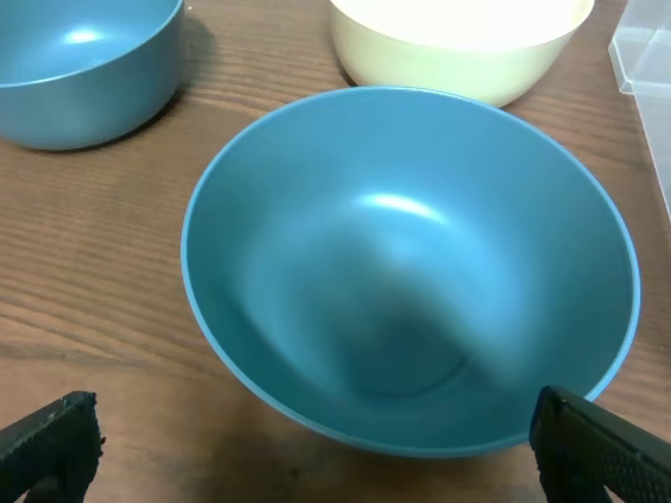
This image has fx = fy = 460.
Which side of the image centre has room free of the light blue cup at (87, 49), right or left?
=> right
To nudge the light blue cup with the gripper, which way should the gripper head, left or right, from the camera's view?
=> left
